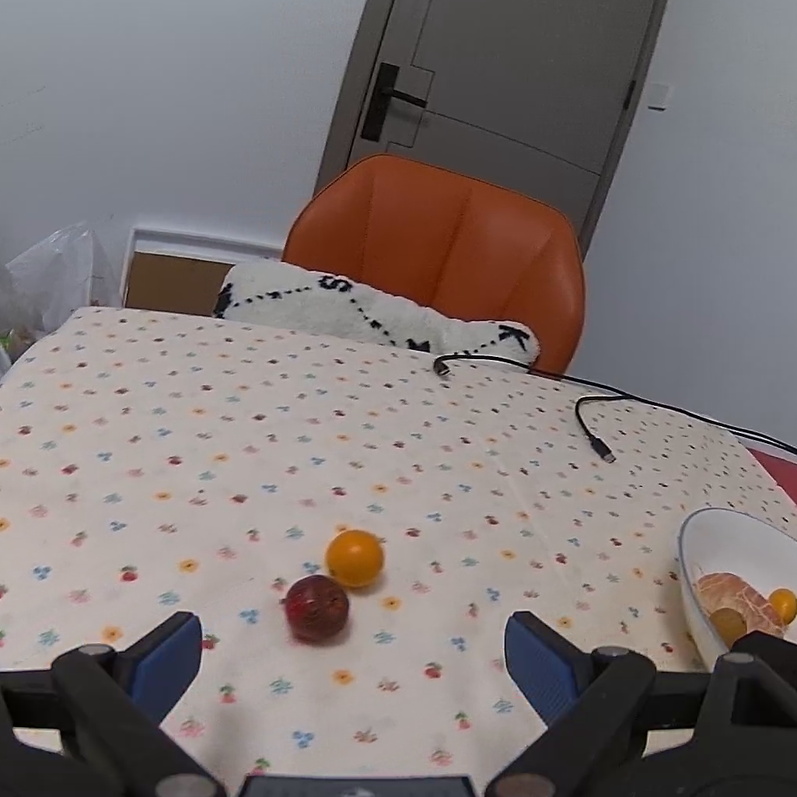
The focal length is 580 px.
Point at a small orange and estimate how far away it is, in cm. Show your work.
Location: (354, 555)
Edge pixels: (325, 558), (383, 558)
Span in pixels = 383 - 325 = 58 px
Actual span ~ 2.5 cm
Depth = focal length * actual span / span in pixels = 580 * 2.5 / 58 = 25.0 cm
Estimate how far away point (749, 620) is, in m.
0.269
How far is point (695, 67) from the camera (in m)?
1.116
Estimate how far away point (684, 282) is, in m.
1.258
